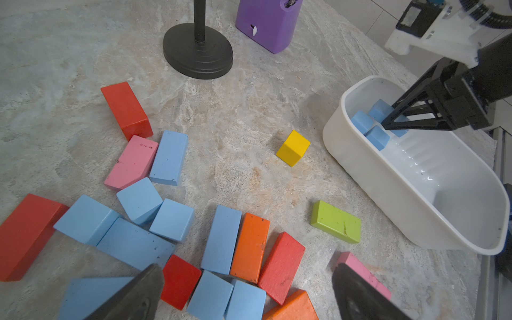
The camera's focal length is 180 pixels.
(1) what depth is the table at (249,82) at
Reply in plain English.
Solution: I'd estimate 29.7 cm.
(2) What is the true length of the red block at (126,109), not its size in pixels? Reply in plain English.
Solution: Probably 6.3 cm.
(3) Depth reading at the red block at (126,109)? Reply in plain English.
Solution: 19.4 cm from the camera.
